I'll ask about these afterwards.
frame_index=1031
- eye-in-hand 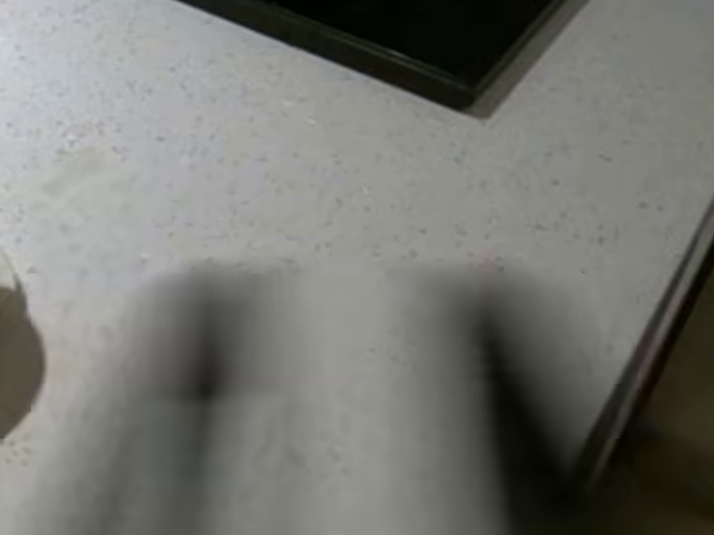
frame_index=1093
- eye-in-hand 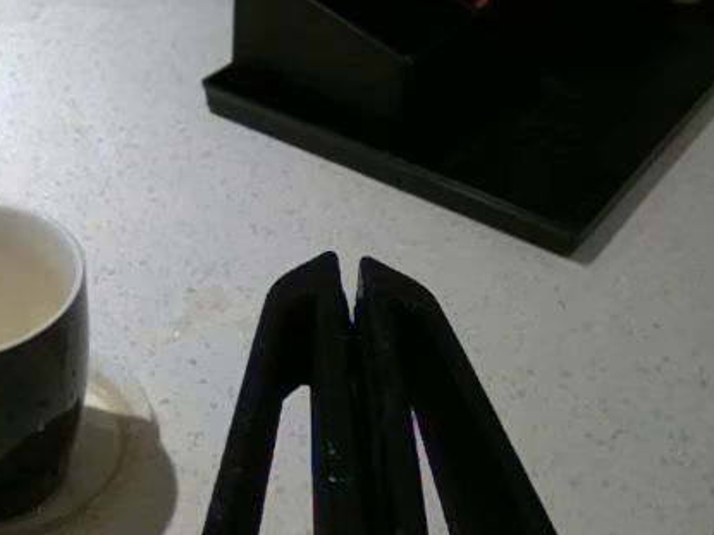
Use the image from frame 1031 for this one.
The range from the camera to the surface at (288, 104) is 0.56 meters.
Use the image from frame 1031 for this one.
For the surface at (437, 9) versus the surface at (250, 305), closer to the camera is the surface at (250, 305).
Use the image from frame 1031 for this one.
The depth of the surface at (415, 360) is 0.44 meters.
